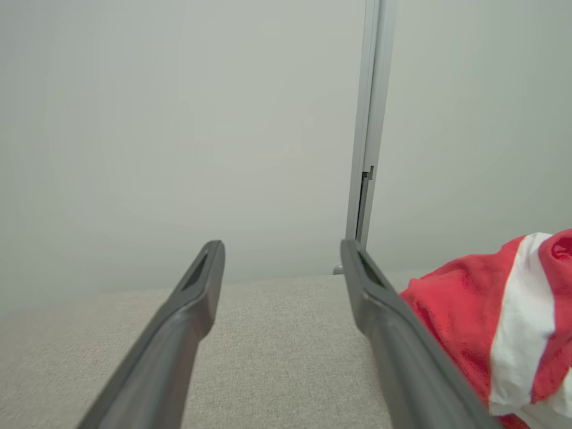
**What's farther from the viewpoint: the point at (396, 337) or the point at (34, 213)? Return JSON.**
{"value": "point at (34, 213)"}

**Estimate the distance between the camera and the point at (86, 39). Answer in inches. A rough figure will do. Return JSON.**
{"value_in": 20}

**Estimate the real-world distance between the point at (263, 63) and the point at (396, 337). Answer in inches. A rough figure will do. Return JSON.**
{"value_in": 24}

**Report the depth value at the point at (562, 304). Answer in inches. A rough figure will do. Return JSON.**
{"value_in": 7}

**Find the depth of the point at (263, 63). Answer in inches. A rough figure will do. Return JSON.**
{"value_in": 23}

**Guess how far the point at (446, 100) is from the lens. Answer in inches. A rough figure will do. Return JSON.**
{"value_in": 27}

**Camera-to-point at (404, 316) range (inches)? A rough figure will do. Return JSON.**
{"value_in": 3}

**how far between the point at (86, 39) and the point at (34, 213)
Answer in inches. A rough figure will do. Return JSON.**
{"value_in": 14}

